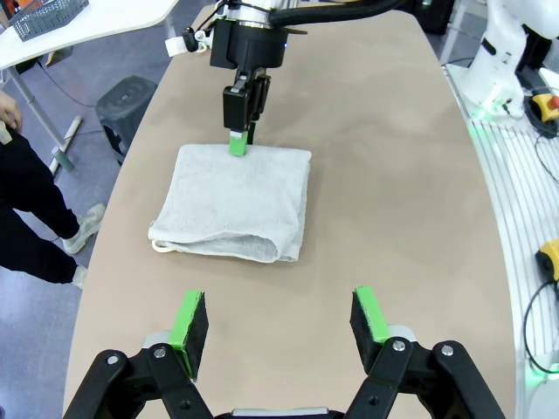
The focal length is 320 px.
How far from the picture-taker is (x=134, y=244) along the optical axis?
40.3cm

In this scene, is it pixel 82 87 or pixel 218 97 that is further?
pixel 82 87

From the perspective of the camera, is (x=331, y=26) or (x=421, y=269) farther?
(x=331, y=26)

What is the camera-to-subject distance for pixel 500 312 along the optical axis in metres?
0.34

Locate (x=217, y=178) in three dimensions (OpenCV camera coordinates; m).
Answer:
(-0.087, -0.052, 0.444)

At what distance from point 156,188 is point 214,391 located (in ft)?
0.96

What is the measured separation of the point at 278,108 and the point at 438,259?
347 millimetres

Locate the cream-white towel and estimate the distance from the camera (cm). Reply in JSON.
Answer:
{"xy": [235, 200], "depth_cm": 42.8}

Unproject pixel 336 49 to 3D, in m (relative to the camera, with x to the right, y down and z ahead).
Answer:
(0.125, -0.355, 0.606)

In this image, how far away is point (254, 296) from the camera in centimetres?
36.8

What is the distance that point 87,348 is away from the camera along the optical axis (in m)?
0.33

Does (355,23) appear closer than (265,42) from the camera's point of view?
No

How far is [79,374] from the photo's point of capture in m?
0.32

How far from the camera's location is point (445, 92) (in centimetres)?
54.3

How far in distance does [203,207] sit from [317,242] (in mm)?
161

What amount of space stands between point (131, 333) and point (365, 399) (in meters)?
0.35

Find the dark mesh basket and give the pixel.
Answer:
[48,18]

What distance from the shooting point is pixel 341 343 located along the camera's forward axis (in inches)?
13.28

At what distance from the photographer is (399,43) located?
0.63 meters
